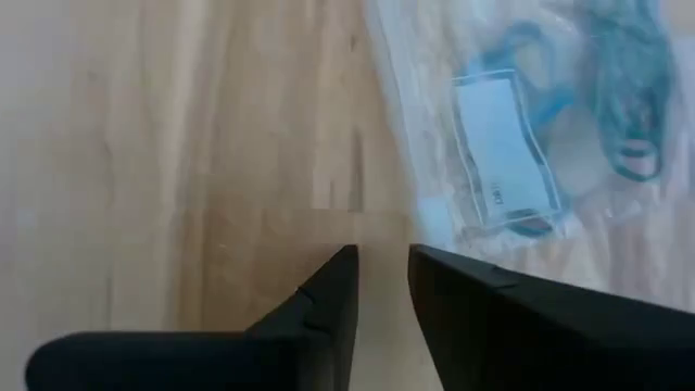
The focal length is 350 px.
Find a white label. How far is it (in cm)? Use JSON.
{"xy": [515, 191], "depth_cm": 13.6}
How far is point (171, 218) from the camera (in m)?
0.10
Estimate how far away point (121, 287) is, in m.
0.09
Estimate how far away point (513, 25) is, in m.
0.14
